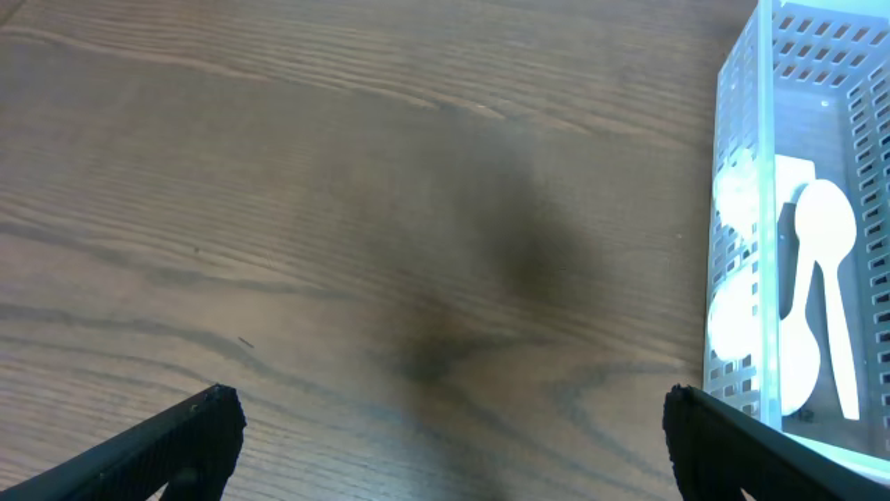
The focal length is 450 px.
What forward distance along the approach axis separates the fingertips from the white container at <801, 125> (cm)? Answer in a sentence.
The white container at <801, 125> lies ahead of the gripper tips, along the gripper axis, by 31.2 cm.

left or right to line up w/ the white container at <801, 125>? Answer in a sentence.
The white container at <801, 125> is positioned to the gripper's right.

